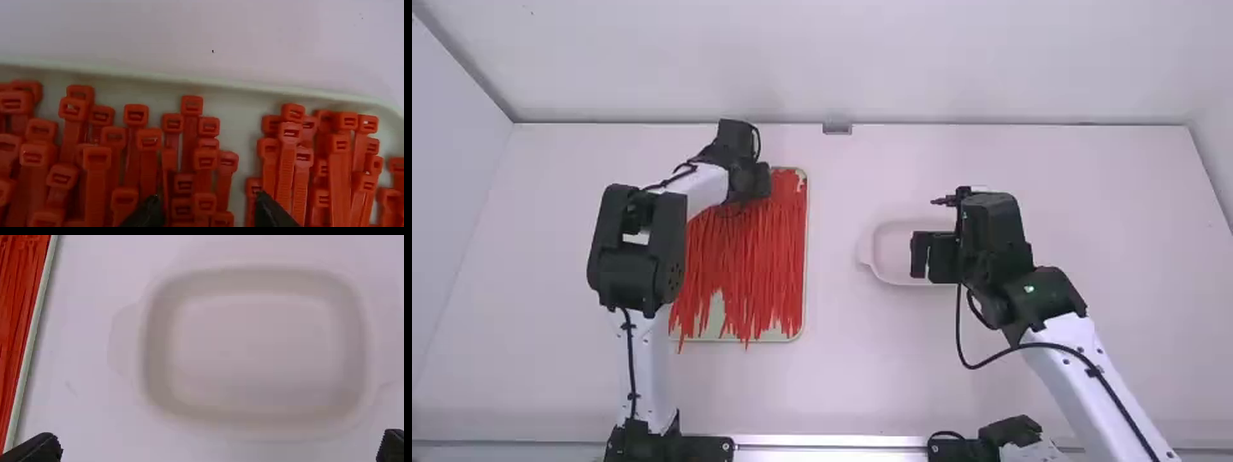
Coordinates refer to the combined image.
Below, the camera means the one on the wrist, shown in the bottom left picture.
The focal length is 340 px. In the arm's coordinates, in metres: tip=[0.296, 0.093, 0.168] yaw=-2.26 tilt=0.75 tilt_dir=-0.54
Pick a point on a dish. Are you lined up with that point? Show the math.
Dish: pixel (257, 350)
Where the gripper would land if lowered vertically: (253, 436)
Error right in the image ≈ 0.004 m
Error up in the image ≈ 0.075 m
Image right, in the arm's axes = (cos(yaw), sin(yaw)) = (cos(-2.26), sin(-2.26)) = (-0.636, -0.772)
Image up, in the arm's axes = (-sin(yaw), cos(yaw)) = (0.772, -0.636)
Move = error right · image right + error up · image up = 0.004 · (-0.636, -0.772) + 0.075 · (0.772, -0.636) = (0.055, -0.051) m
Target = tip + move = (0.296, 0.093) + (0.055, -0.051) = (0.351, 0.042) m
Length of the move = √(0.055² + (-0.051)²) = 0.075 m
Lined up (within 0.02 m)? 0.075 ≥ 0.02, so no
